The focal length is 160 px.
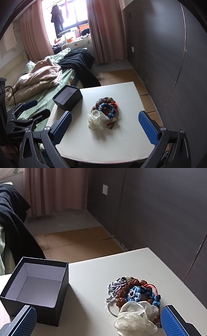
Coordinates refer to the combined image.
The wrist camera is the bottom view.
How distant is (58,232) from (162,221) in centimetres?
91.9

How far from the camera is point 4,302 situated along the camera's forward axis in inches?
8.77

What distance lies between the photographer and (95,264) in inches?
16.12

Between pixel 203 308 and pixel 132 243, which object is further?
pixel 132 243

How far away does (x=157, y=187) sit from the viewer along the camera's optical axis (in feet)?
2.715

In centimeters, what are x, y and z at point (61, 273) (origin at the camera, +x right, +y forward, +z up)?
(-8.9, 32.6, -4.5)

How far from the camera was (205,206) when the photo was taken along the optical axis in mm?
579

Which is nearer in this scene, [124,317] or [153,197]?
[124,317]

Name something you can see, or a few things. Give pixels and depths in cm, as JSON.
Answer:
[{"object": "open black box", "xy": [37, 288], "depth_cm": 31.5}, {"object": "dark wardrobe wall", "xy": [186, 186], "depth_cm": 64.8}]

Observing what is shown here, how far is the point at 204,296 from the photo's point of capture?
2.119 feet

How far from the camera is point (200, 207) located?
610 millimetres

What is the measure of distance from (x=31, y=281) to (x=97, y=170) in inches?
55.69

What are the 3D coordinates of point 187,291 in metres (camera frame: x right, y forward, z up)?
(0.214, 0.350, -0.096)

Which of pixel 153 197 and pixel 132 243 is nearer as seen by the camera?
pixel 153 197

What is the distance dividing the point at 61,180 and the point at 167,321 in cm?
164.0

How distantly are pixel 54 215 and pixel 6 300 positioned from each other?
1.581m

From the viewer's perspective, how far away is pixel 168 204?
0.785 meters

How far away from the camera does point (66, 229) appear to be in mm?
1441
